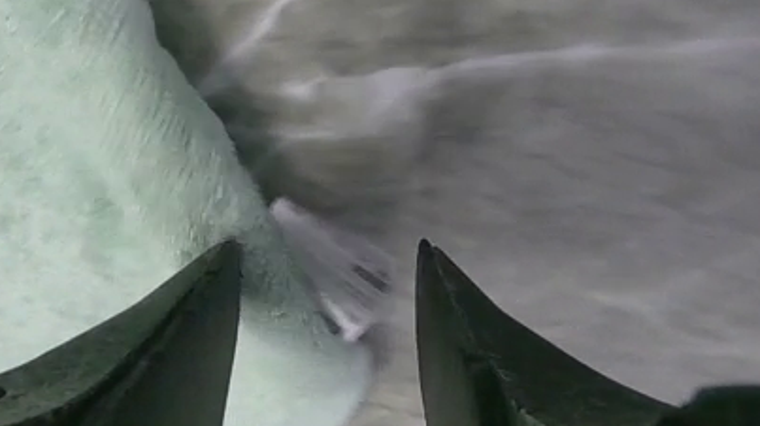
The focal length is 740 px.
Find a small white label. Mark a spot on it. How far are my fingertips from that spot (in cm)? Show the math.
Where the fingertips would meet: pixel (324, 263), depth: about 14.9 cm
Small white label: pixel (332, 270), depth: about 17.2 cm
Forward = object depth - fingertip depth = 17.2 - 14.9 = 2.3 cm
Right of the fingertips: about 0.1 cm
Down from the fingertips: about 0.5 cm
Straight-line distance = sqrt(forward^2 + right^2 + down^2) = sqrt(2.3^2 + 0.1^2 + 0.5^2) = 2.4 cm
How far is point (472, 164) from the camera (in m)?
0.151
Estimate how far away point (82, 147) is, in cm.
15.1
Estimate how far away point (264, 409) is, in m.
0.192
